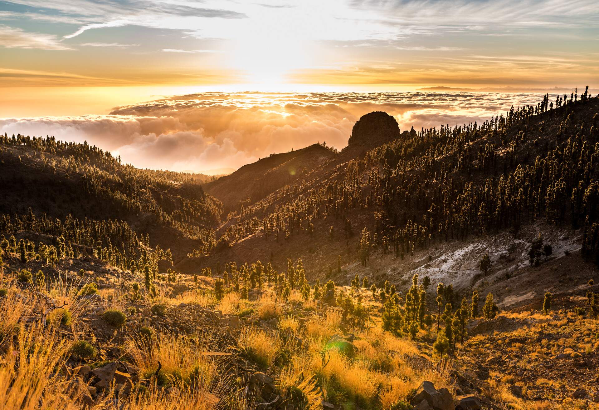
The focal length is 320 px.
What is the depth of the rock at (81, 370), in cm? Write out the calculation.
Opposite edges: (72, 368), (90, 373)
Real size ≈ 33.7 cm
Size in the image = sqrt((90 - 72)^2 + (373 - 368)^2) = 19 px
Distance from the camera = focal length * real size / size in the image = 320 * 33.7 / 19 = 567.6 cm
